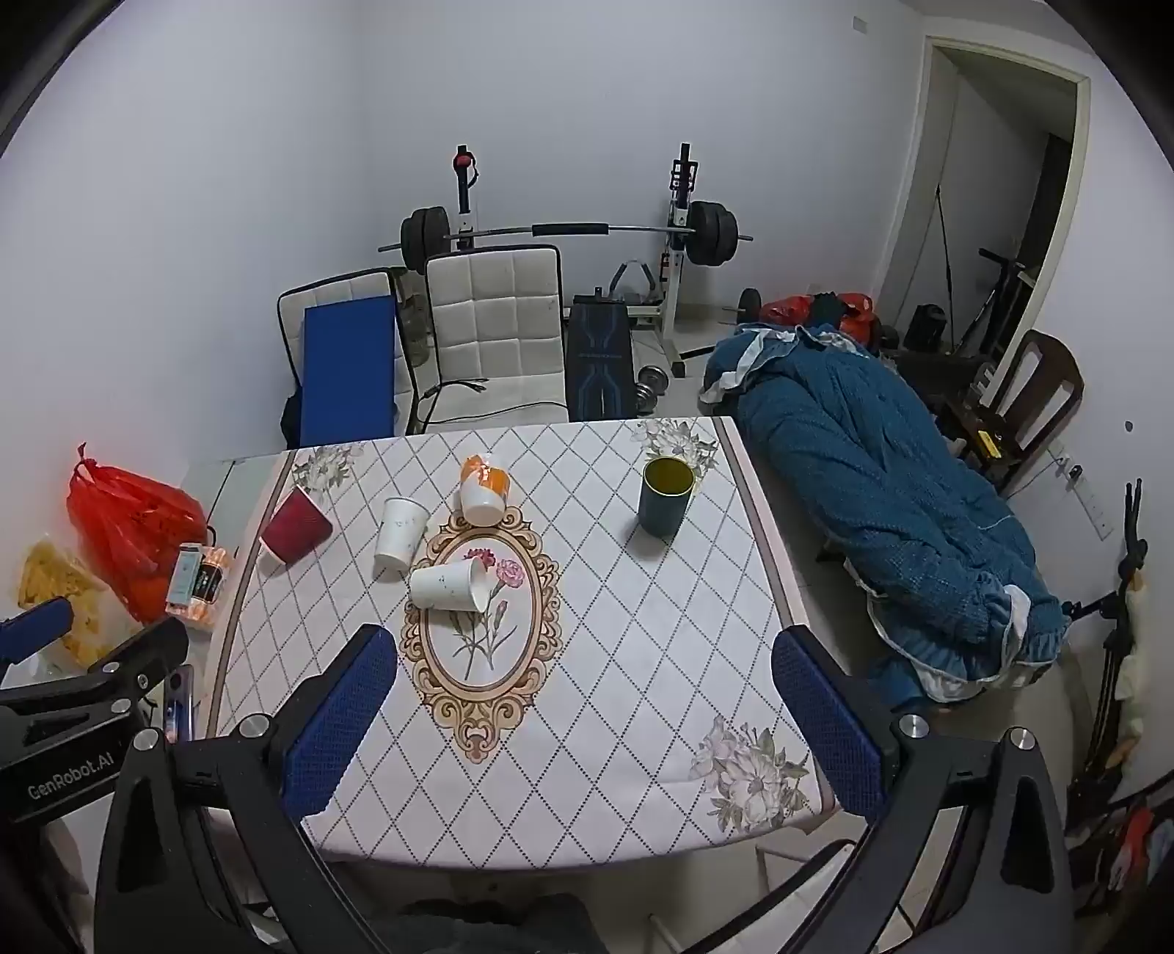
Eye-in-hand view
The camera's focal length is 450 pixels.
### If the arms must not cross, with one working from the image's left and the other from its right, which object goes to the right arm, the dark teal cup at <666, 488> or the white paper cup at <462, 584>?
The dark teal cup

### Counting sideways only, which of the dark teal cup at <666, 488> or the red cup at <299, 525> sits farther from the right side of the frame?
The red cup

